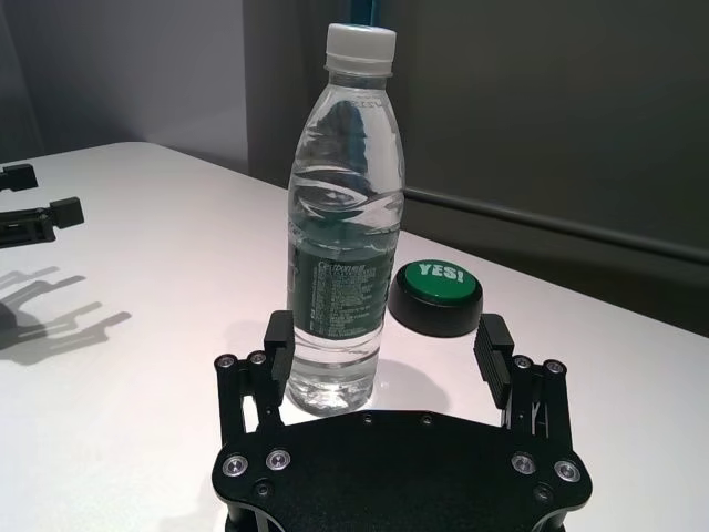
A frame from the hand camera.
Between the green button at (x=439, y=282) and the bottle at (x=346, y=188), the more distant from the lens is the green button.
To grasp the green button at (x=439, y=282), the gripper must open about 6 cm.
